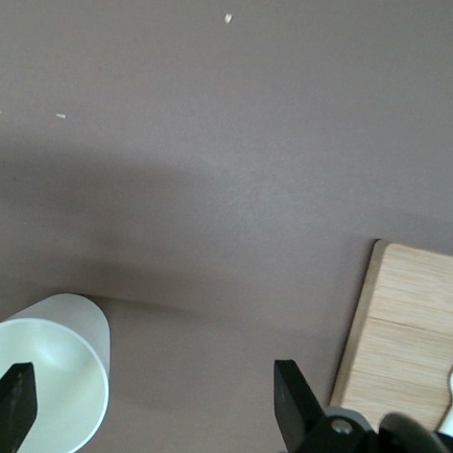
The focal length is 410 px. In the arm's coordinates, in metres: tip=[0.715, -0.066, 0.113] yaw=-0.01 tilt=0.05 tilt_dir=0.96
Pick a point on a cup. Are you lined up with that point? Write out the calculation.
Cup: pixel (66, 349)
Spot straight below the gripper: (159, 296)
Gap right in the image: about -0.063 m
Gap up in the image: about -0.035 m
Image right, in the arm's axes = (cos(yaw), sin(yaw)) = (cos(-0.01), sin(-0.01)) = (1.000, -0.010)
Image up, in the arm's axes = (-sin(yaw), cos(yaw)) = (0.010, 1.000)
Move = gap right * image right + gap up * image up = -0.063 * (1.000, -0.010) + (-0.035) * (0.010, 1.000) = (-0.063, -0.034) m
Goal = tip + move = (0.715, -0.066) + (-0.063, -0.034) = (0.652, -0.100) m
Distance to move = sqrt((-0.063)^2 + (-0.034)^2) = 0.072 m
Lined up (within 0.02 m)? 0.072 >= 0.02, so no
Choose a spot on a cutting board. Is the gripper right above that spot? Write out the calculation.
Cutting board: pixel (425, 301)
Spot straight below the gripper: (159, 296)
Gap right in the image: about 0.175 m
Gap up in the image: about -0.003 m
Image right, in the arm's axes = (cos(yaw), sin(yaw)) = (cos(-0.01), sin(-0.01)) = (1.000, -0.010)
Image up, in the arm's axes = (-sin(yaw), cos(yaw)) = (0.010, 1.000)
Move = gap right * image right + gap up * image up = 0.175 * (1.000, -0.010) + (-0.003) * (0.010, 1.000) = (0.175, -0.005) m
Goal = tip + move = (0.715, -0.066) + (0.175, -0.005) = (0.890, -0.071) m
Distance to move = sqrt(0.175^2 + (-0.005)^2) = 0.175 m
Lined up (within 0.02 m)? 0.175 >= 0.02, so no
